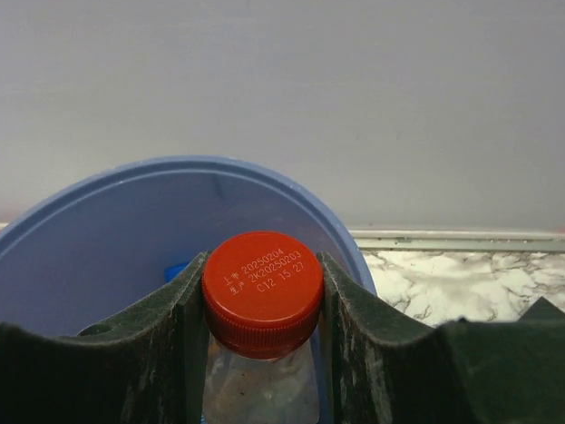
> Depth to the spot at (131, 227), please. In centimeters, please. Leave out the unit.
28
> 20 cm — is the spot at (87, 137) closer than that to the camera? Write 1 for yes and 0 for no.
0
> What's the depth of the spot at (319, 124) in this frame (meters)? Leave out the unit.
0.41
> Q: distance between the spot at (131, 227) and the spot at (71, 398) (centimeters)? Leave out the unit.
24
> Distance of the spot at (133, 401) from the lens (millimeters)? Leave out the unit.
64
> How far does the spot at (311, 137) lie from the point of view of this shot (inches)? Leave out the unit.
17
